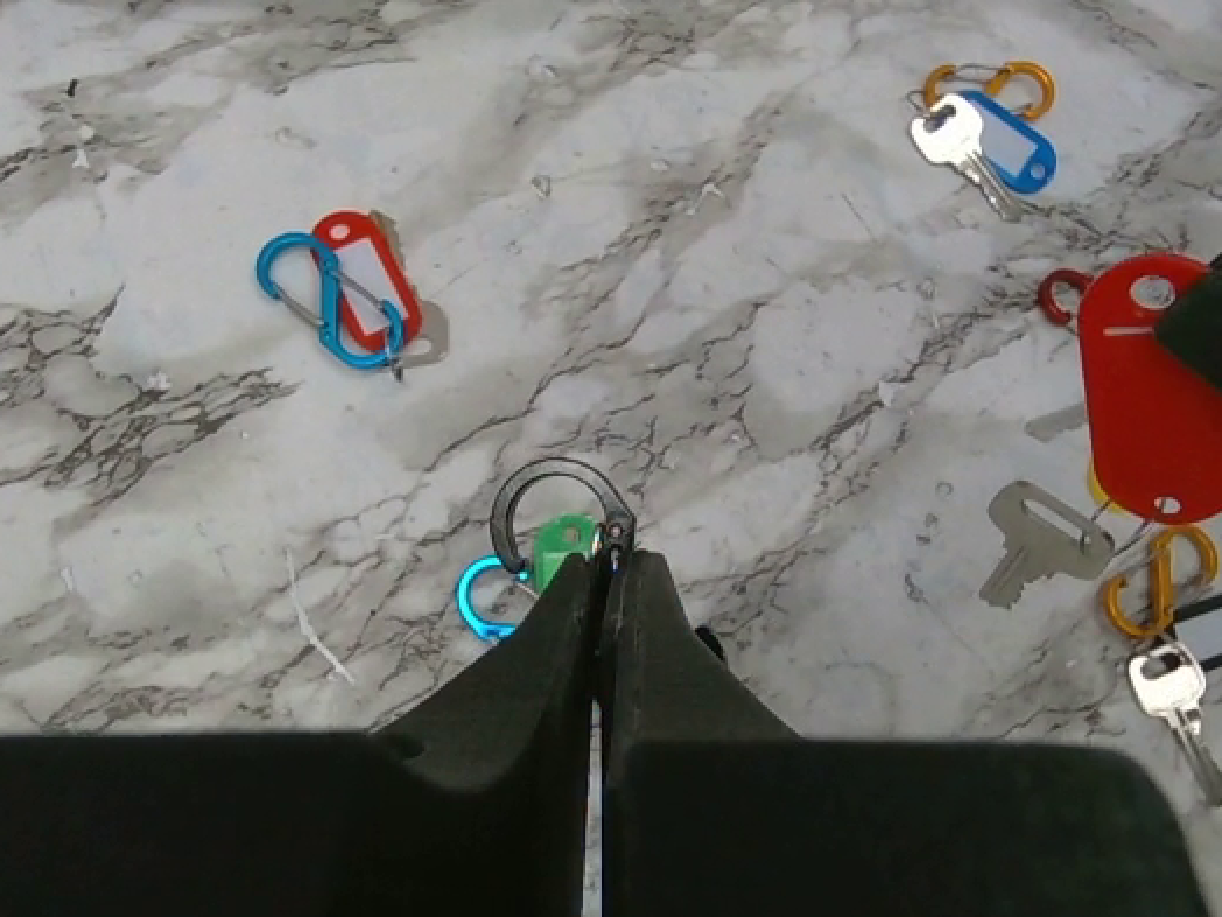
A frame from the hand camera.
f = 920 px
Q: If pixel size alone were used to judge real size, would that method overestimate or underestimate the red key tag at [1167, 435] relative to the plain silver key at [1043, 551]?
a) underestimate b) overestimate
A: b
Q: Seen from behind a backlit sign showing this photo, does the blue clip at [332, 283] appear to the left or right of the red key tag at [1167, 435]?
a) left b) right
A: b
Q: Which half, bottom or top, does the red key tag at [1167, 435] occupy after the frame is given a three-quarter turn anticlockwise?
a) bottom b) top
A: a
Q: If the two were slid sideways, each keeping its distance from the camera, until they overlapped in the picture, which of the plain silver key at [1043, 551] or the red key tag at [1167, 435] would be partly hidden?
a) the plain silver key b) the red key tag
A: a
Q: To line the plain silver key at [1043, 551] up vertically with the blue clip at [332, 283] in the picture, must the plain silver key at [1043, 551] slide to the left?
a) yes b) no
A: a
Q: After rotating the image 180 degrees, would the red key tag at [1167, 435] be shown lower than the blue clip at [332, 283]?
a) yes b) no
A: b
